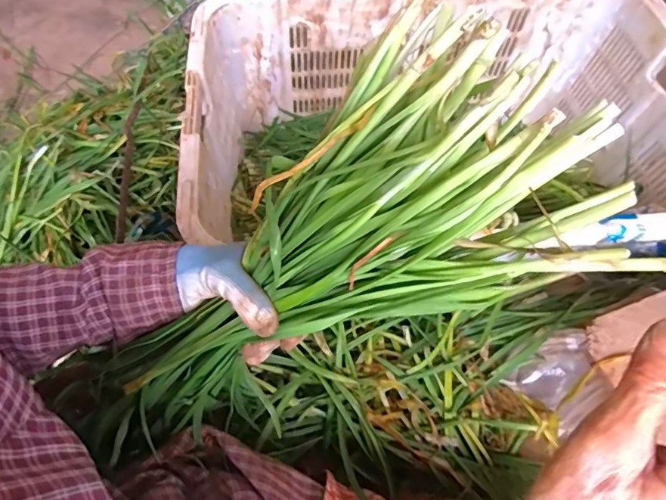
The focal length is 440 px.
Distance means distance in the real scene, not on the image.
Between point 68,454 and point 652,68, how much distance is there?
83.7cm

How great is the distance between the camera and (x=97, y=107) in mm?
766

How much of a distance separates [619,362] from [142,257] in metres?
0.404

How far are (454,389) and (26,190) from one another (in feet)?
2.274

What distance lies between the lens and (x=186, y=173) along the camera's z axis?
49.2 centimetres

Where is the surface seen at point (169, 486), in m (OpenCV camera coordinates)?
(-0.131, 0.188, 0.353)

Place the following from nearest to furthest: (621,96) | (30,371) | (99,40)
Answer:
(30,371) → (621,96) → (99,40)

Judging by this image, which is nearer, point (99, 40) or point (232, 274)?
point (232, 274)

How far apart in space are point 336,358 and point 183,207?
0.250 meters

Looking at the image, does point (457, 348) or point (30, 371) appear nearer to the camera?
point (30, 371)

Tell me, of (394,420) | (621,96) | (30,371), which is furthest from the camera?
(621,96)

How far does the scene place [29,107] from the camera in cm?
100.5

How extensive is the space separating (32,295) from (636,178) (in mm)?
801

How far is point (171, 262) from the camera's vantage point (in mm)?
333

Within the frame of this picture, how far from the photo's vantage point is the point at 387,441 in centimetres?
53.2

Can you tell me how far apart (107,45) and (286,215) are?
1.143 metres

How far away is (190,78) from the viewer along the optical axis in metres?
0.561

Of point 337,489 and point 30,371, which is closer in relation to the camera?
point 30,371

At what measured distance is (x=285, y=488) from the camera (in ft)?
1.256

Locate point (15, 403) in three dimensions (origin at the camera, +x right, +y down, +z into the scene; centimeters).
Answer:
(-17.7, 8.5, 23.7)

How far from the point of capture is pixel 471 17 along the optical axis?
0.800ft

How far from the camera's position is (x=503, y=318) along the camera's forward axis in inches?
22.79

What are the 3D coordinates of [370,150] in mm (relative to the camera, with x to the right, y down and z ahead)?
(23, -63, 281)
